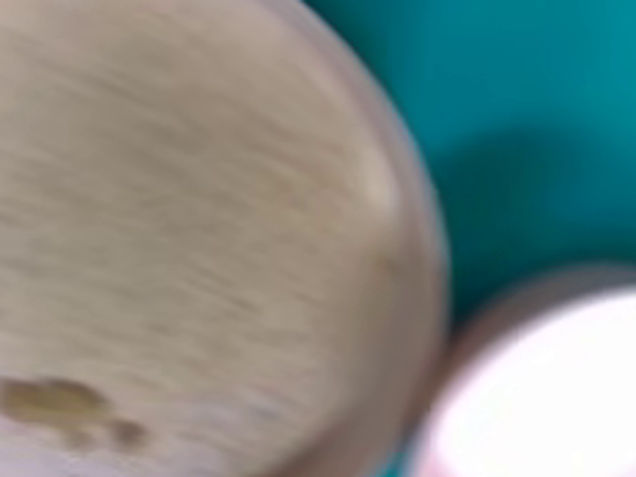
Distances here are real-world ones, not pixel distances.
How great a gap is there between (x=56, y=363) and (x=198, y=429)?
0.04 metres

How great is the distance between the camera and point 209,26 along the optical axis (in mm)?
208

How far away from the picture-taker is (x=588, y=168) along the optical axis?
0.759ft

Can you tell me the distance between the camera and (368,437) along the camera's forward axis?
0.24 meters

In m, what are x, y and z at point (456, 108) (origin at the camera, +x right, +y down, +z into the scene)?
(0.035, -0.033, 0.226)

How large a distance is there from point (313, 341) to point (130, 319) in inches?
1.84

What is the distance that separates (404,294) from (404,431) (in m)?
0.04

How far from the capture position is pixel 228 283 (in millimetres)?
241

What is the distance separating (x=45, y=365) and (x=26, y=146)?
58mm

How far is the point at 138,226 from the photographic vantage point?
0.24 metres

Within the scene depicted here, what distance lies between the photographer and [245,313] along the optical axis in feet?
0.80

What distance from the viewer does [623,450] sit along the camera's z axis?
0.836 ft

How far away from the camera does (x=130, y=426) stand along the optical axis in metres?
0.26

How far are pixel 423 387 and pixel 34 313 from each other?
100 mm

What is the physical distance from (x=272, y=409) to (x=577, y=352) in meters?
0.09

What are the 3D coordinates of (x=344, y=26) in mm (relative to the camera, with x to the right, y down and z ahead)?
(7, -50, 220)

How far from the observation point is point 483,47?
0.723 ft

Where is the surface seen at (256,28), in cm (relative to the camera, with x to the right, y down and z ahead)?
(-1.2, -4.5, 20.5)
